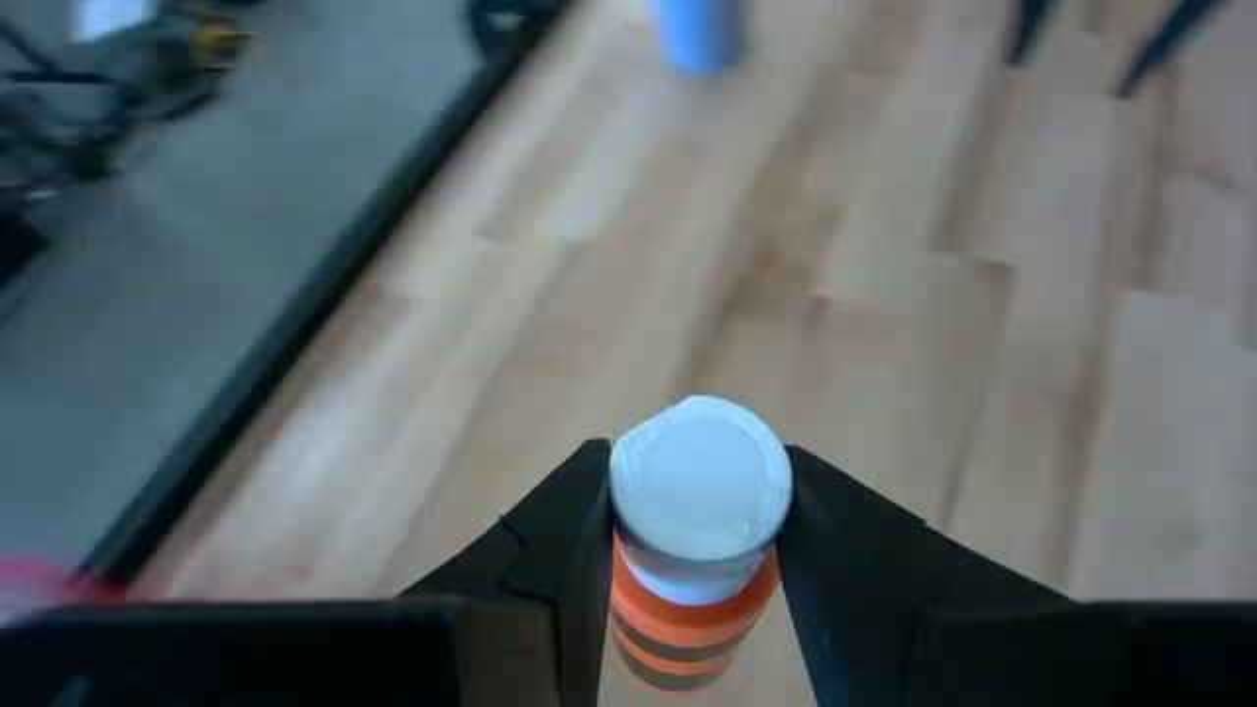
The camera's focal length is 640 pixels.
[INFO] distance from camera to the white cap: 9 centimeters
